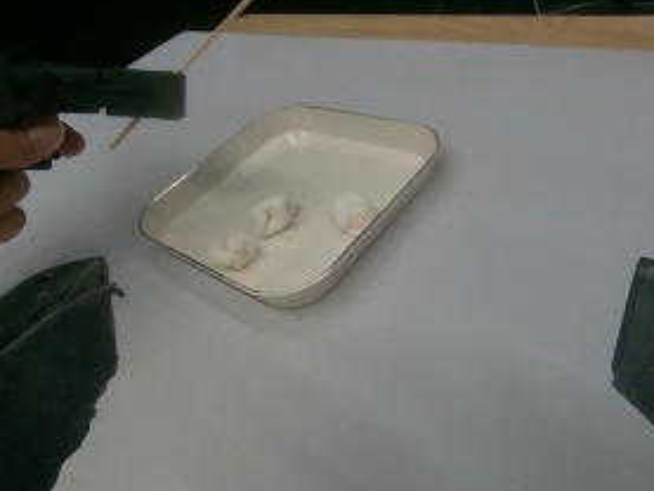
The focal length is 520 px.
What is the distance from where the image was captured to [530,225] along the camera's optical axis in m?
0.255

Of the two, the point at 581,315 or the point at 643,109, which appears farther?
the point at 643,109

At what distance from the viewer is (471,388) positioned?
7.91 inches

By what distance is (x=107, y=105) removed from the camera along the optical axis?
0.249m

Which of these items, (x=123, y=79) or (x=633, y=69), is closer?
(x=123, y=79)

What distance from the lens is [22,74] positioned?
0.226m

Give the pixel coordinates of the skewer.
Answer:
[239, 8]

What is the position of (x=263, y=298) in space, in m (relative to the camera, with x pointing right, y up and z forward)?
(-0.031, -0.025, 0.245)

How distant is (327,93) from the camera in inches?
16.51

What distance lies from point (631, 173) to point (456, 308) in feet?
0.394

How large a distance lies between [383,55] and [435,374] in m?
0.321

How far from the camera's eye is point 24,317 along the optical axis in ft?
0.214

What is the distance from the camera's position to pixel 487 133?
320 millimetres

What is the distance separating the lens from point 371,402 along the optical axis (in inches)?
8.17

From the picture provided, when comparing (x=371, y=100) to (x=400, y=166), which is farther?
(x=371, y=100)

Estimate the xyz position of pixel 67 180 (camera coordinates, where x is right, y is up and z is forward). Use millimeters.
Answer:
(-221, 55, 429)

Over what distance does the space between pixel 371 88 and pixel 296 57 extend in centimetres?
12.3

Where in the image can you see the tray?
(402, 187)

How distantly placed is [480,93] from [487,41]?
5.14 inches
